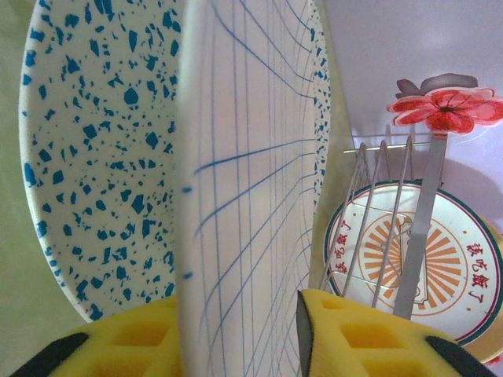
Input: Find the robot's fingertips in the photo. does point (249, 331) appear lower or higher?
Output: Point (249, 331) is lower in the photo.
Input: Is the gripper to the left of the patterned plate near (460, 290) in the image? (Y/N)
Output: Y
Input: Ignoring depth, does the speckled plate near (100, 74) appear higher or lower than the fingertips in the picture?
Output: The speckled plate near (100, 74) is higher in the picture.
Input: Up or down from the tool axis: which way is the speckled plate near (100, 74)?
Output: You'd move up.
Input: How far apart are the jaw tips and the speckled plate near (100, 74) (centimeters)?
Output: It's 8.8 centimeters.
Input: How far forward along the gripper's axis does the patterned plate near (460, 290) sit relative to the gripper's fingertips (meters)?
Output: Something like 0.161 meters.
